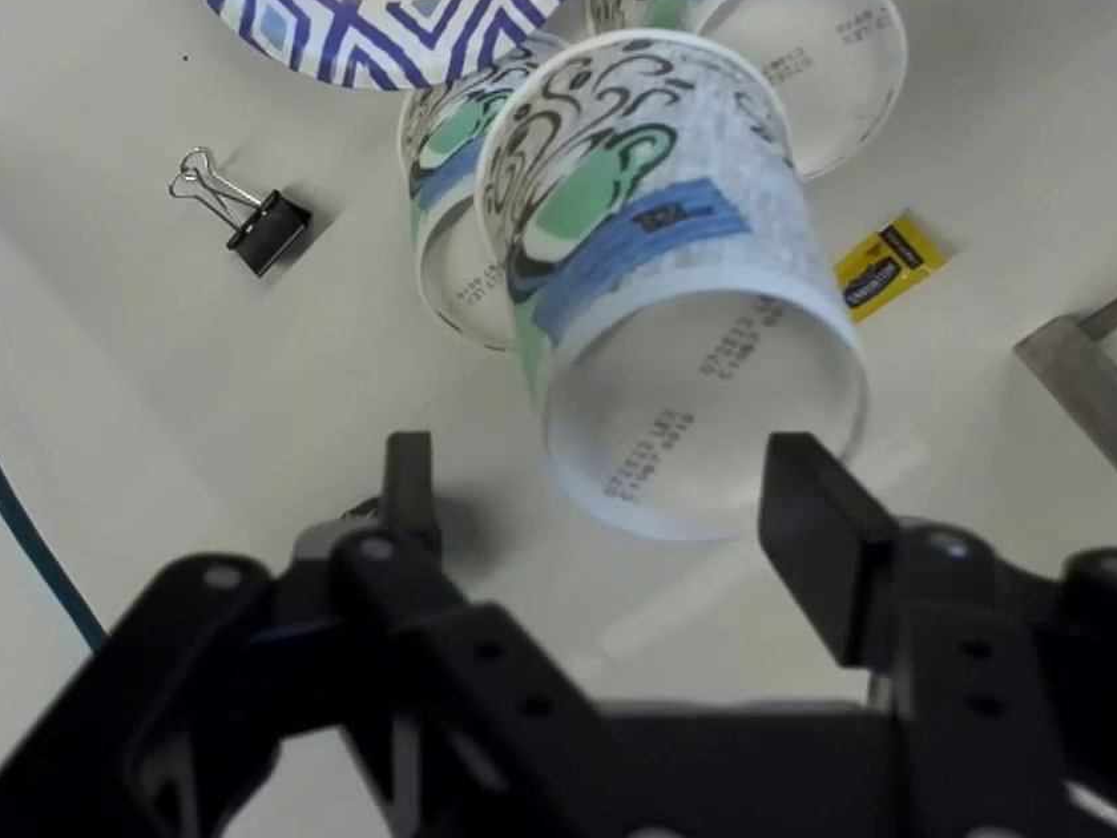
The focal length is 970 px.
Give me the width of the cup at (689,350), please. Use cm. 6.0
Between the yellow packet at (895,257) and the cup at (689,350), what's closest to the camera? cup
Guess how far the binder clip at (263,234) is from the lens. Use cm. 40.7
